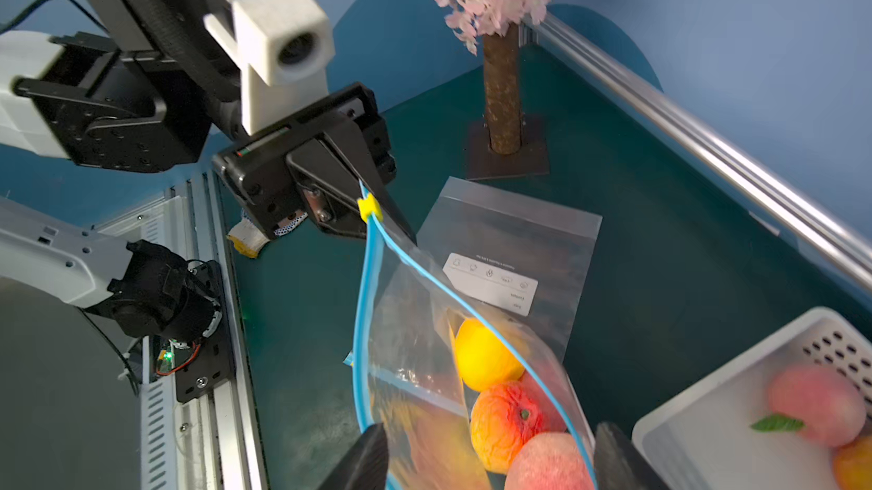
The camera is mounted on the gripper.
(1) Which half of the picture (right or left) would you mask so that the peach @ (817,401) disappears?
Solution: right
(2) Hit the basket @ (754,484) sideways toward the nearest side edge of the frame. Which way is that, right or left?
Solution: right
